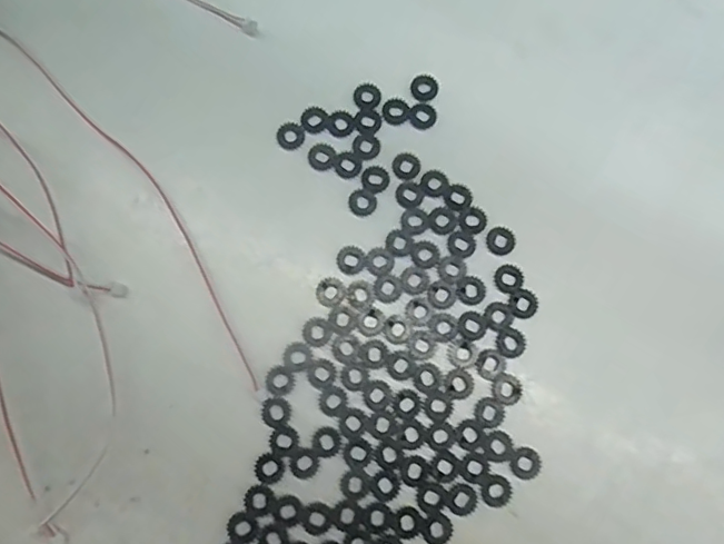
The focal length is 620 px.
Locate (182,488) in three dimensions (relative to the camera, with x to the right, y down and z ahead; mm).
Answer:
(-61, 74, 212)

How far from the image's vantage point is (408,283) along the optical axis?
0.227 m

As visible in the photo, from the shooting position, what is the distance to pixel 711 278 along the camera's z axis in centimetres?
23.1

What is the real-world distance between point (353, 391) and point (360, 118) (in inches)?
4.05

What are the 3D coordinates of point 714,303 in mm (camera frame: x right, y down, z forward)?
(128, 11, 229)

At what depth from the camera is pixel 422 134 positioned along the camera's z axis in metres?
0.239

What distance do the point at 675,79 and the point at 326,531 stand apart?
0.214m

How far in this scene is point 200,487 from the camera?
0.213m

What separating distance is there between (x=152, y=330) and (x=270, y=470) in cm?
6.3

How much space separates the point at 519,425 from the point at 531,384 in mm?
15

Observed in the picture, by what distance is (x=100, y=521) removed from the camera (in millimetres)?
208

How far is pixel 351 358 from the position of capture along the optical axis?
0.221 meters

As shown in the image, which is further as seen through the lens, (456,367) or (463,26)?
(463,26)

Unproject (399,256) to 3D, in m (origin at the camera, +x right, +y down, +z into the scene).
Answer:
(0.014, -0.006, 0.229)

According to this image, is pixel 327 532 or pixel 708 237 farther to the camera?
pixel 708 237

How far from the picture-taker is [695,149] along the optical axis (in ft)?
0.784

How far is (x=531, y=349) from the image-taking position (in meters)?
0.225

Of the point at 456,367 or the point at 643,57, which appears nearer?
the point at 456,367

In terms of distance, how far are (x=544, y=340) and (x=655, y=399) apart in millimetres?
43

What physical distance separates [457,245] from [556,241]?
0.120 feet

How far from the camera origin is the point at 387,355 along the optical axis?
22.2 cm
